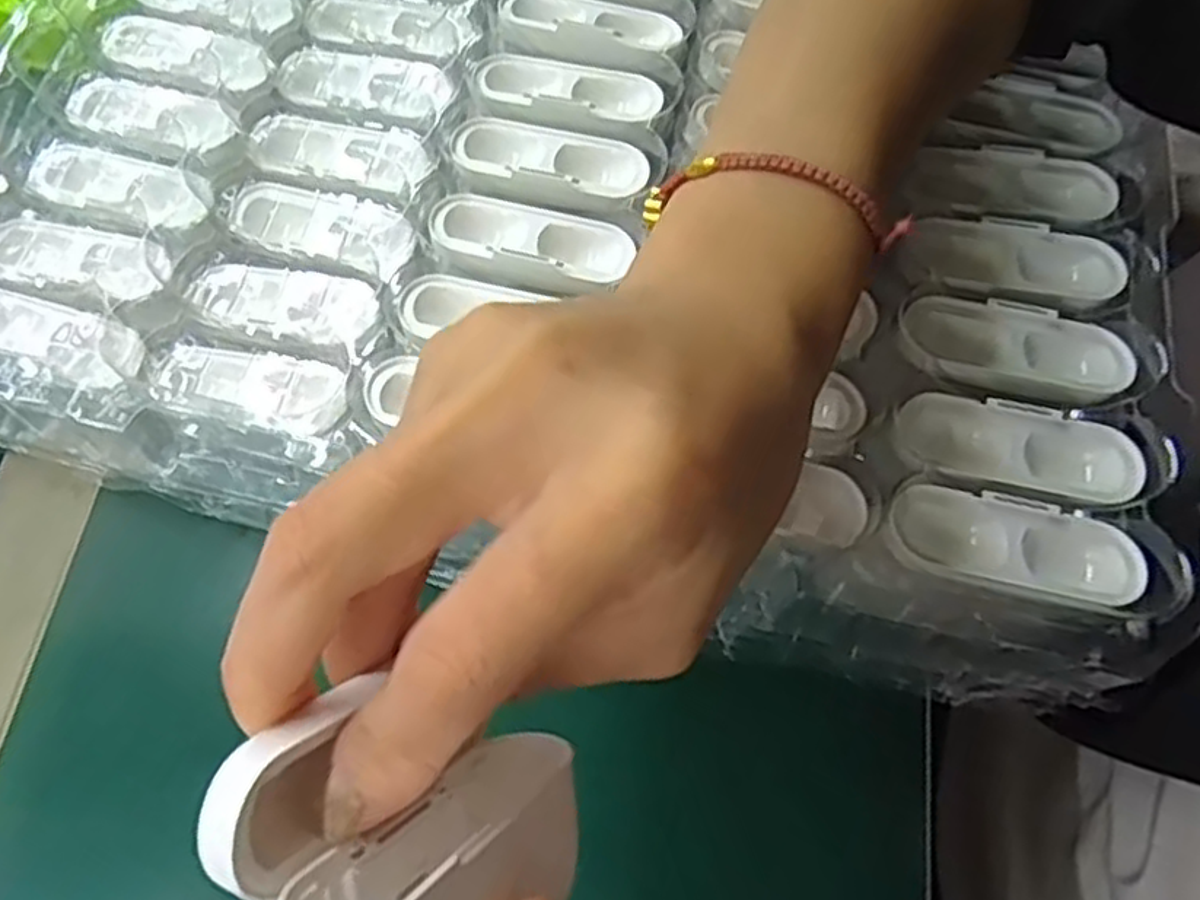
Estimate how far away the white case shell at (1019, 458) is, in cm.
26.0
